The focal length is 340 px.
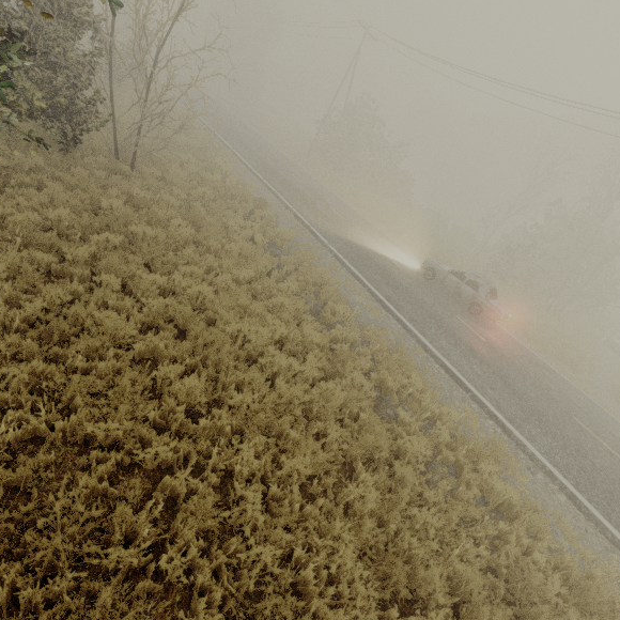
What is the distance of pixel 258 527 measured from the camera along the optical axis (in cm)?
435

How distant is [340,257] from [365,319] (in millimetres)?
4124

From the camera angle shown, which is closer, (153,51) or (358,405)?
(358,405)

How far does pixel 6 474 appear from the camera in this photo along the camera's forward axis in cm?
366

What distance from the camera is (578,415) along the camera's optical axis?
1112cm

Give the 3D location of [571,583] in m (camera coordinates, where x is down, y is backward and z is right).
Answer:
(4.27, -5.42, 4.10)

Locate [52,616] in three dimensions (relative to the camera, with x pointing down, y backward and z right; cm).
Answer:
(280, -318, -235)

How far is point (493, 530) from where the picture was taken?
6077 millimetres

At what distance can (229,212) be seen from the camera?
12496 mm

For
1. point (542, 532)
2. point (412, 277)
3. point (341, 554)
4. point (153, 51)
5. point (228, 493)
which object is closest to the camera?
point (341, 554)

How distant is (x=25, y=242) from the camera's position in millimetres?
6386

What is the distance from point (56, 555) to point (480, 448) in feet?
22.4

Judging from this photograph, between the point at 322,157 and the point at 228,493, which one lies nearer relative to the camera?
the point at 228,493

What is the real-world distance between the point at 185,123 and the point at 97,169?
3.16 m

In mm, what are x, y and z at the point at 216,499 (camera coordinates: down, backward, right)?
(2299, -4199, -1137)

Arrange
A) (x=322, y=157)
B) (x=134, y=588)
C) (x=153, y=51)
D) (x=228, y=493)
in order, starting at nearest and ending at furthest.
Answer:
1. (x=134, y=588)
2. (x=228, y=493)
3. (x=322, y=157)
4. (x=153, y=51)

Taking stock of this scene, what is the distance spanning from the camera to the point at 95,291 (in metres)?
6.20

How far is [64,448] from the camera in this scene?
434 cm

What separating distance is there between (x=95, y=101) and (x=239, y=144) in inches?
599

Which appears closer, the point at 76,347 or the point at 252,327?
the point at 76,347
